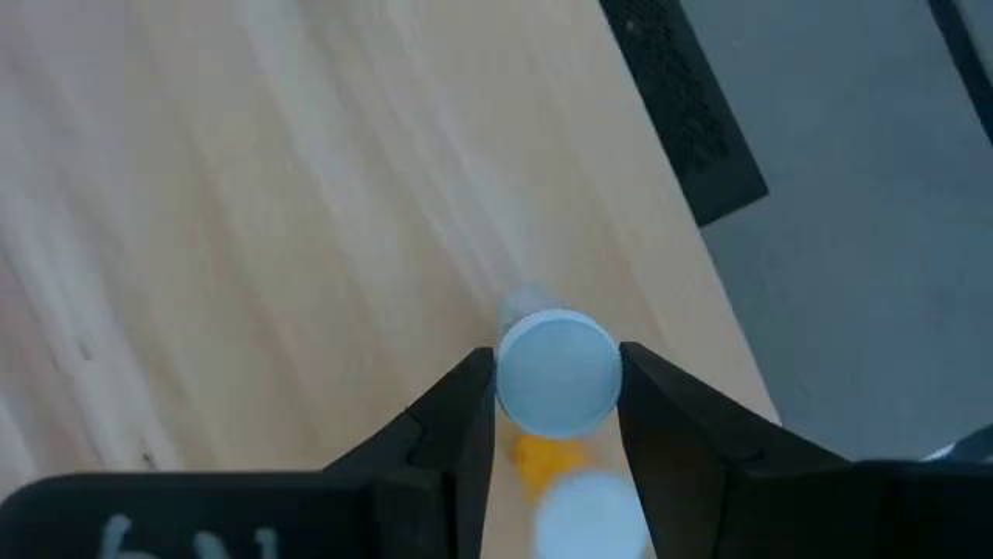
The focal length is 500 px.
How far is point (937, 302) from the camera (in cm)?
114.5
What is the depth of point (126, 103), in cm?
16.6
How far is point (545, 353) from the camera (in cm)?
10.0
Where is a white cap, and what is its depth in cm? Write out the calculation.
Location: (556, 351)
Opposite edges: (559, 309), (559, 437)
Size in pixels = 437 - 309 = 128 px
Physical size ≈ 2.6 cm
Distance from the camera = focal length * physical size / size in pixels = 500 * 2.6 / 128 = 10.2 cm
